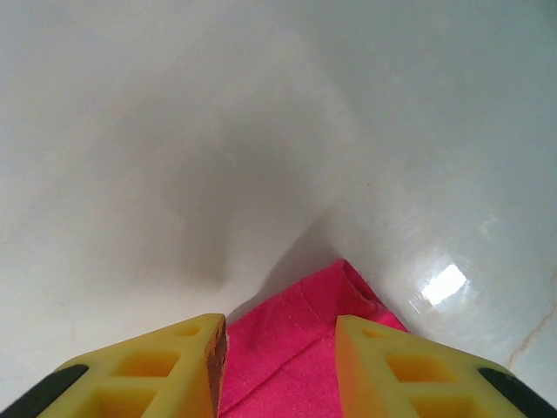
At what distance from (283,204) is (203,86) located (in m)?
0.039

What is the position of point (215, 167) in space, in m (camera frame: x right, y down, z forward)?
(-0.017, -0.012, 0.097)

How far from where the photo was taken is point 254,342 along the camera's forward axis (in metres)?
0.104

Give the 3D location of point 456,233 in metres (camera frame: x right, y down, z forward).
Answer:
(0.054, 0.007, 0.102)

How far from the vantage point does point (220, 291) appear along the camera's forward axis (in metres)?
0.104

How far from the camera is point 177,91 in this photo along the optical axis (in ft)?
0.304

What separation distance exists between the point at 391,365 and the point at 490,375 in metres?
0.018

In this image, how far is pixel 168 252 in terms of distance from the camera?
0.333ft

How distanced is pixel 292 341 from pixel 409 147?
0.067m

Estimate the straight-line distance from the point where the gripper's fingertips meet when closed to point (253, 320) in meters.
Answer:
0.014

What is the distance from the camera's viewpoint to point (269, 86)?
0.093 meters

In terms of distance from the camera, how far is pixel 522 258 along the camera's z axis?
0.104 metres

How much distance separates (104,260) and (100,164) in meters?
0.029

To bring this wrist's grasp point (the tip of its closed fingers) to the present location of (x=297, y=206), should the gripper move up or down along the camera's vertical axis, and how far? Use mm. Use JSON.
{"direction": "up", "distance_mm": 34}

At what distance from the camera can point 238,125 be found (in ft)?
0.311

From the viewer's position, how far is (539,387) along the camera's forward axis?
11.4cm

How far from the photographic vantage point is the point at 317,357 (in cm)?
10.7

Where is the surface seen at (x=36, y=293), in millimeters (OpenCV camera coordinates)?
(-73, 26, 103)

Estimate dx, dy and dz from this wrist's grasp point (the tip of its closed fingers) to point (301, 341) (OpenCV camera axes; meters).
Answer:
(0.006, 0.007, 0.011)

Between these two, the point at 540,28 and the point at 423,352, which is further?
the point at 540,28

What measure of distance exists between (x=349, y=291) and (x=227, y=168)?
5.1 cm

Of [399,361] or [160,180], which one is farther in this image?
[160,180]

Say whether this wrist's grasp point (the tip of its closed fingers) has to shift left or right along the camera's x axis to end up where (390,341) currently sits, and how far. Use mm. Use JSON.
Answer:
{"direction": "right", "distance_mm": 23}

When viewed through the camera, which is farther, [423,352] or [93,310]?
[93,310]

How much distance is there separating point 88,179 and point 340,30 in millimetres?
81
